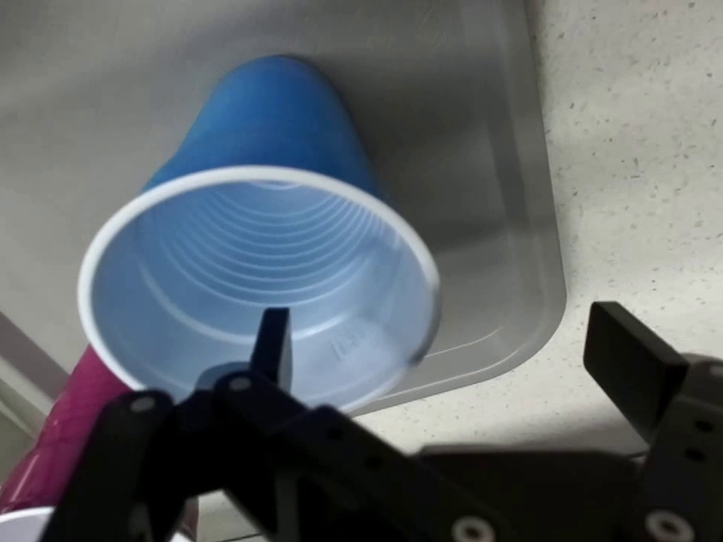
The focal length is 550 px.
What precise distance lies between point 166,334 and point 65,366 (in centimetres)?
18.9

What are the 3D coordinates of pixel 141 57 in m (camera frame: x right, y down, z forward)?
(-0.087, -0.084, 0.211)

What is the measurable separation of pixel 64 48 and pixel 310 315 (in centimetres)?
14.0

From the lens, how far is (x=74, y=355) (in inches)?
12.30

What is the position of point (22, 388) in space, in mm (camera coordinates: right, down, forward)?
(-192, 66, 303)

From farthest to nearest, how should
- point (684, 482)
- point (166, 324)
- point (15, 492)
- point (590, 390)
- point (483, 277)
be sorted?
point (590, 390) → point (483, 277) → point (15, 492) → point (166, 324) → point (684, 482)

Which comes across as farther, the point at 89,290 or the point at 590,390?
the point at 590,390

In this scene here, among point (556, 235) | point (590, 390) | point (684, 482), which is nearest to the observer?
point (684, 482)

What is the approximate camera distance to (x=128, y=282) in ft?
0.507

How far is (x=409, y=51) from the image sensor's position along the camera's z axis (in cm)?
22.1

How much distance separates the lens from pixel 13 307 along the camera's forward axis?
0.285 meters

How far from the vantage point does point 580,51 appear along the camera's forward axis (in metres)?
0.231

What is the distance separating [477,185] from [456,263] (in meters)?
0.048

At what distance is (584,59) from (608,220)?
0.091 m

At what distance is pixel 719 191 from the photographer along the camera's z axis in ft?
0.935

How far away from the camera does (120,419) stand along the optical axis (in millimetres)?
99

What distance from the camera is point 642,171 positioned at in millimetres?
273

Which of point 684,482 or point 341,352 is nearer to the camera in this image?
point 684,482

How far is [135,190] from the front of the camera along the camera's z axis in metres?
0.248

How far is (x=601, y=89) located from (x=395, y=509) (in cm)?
22.5

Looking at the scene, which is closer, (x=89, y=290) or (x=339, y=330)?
(x=89, y=290)

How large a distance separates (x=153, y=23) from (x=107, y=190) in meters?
0.080

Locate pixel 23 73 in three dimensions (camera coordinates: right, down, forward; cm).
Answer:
(-13.3, -7.8, 21.0)
